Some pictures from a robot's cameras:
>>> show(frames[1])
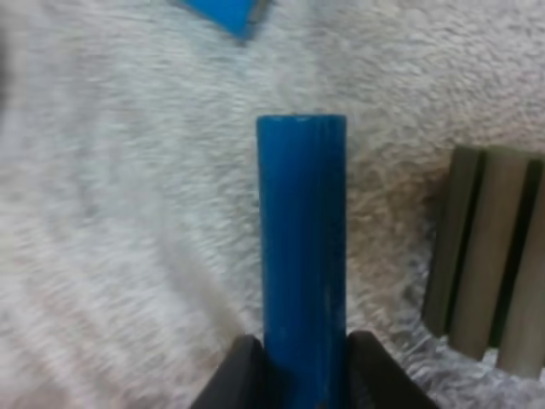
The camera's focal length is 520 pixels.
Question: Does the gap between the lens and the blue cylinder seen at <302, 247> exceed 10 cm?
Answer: no

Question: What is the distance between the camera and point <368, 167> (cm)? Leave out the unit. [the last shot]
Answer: 12.8

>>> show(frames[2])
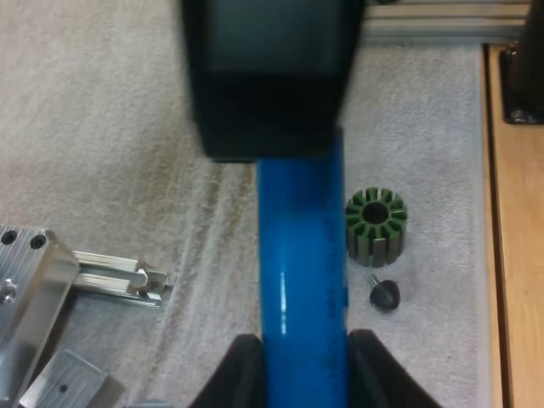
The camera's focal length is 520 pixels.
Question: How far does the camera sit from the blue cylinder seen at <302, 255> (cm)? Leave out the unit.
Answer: 8.7

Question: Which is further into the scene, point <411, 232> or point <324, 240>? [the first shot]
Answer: point <411, 232>

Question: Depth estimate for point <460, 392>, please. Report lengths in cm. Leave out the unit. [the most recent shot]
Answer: 30.5

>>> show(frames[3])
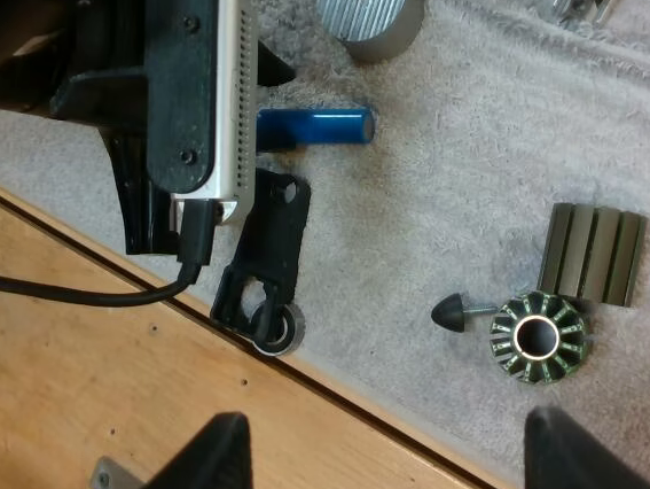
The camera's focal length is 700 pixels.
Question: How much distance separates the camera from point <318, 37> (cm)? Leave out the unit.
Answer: 39.4

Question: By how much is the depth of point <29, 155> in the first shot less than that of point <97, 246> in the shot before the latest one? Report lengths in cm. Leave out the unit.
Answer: 25.7

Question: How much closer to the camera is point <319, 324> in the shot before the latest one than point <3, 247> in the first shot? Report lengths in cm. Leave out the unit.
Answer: 5.5

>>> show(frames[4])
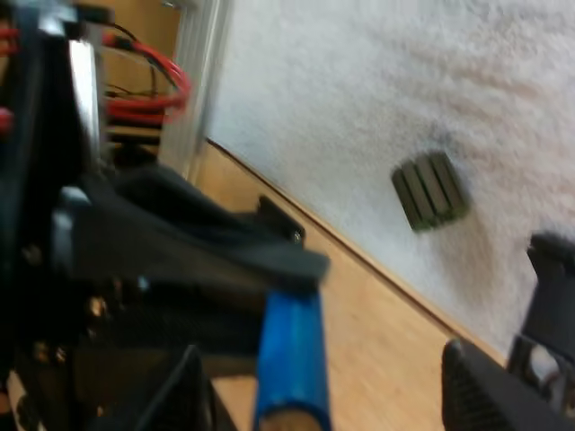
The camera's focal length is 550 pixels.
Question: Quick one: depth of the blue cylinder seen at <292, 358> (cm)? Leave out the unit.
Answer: 13.3

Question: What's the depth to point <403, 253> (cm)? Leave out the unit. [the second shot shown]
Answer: 35.5

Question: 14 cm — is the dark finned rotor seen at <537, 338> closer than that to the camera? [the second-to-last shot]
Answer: no

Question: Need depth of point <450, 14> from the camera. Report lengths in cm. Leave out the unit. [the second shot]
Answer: 45.6

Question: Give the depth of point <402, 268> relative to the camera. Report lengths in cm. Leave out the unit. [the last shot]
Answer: 40.8

